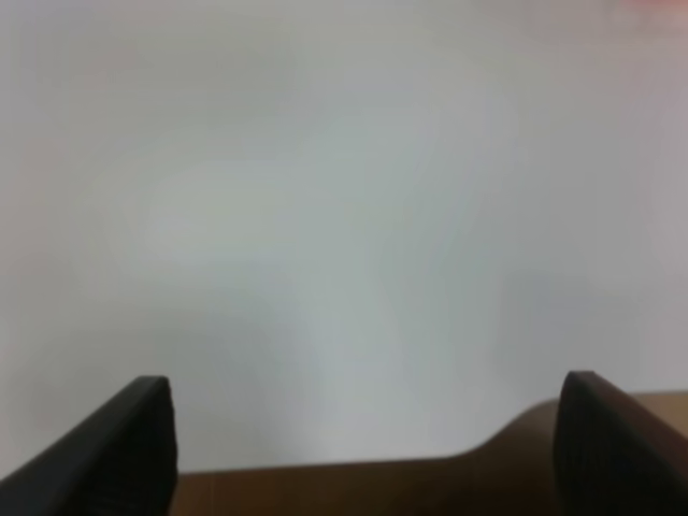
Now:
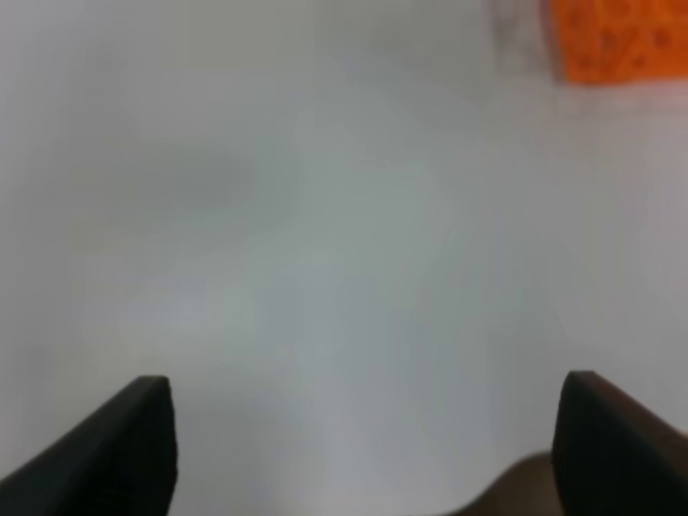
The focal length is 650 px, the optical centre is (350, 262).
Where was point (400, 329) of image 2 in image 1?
[415, 266]
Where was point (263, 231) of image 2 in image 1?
[276, 153]
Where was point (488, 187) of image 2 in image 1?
[521, 116]
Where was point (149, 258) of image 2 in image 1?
[154, 176]
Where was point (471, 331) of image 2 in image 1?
[490, 272]
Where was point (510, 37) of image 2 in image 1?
out of view
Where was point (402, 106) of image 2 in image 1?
[434, 18]
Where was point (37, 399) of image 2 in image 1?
[36, 319]
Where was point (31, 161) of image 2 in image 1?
[26, 60]
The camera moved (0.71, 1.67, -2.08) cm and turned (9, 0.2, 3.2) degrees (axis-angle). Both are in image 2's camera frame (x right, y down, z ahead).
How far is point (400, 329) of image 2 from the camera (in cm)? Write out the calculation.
Match in image 1: (415, 266)
Lens distortion: small
Corrected for the turn = (415, 266) rotated by (-9, -0.2, -3.2) degrees = (417, 365)
Parallax in y = 365 - 329 = 36 px
Pixels from centre = 365 - 262 = 103 px
Depth = (focal length * move down - pixels from centre * move ahead) / parallax = (650 * 1.67 - 103 * (-2.08)) / 36 = (1085.5 - (-214.24)) / 36 = 1299.74 / 36 = 36.1 cm
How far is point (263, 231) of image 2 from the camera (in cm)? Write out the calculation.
Match in image 1: (276, 153)
Lens distortion: small
Corrected for the turn = (276, 153) rotated by (-9, -0.2, -3.2) degrees = (272, 260)
Parallax in y = 260 - 231 = 29 px
Pixels from centre = 260 - 262 = -2 px
Depth = (focal length * move down - pixels from centre * move ahead) / parallax = (650 * 1.67 - (-2) * (-2.08)) / 29 = (1085.5 - 4.16) / 29 = 1081.34 / 29 = 37.3 cm
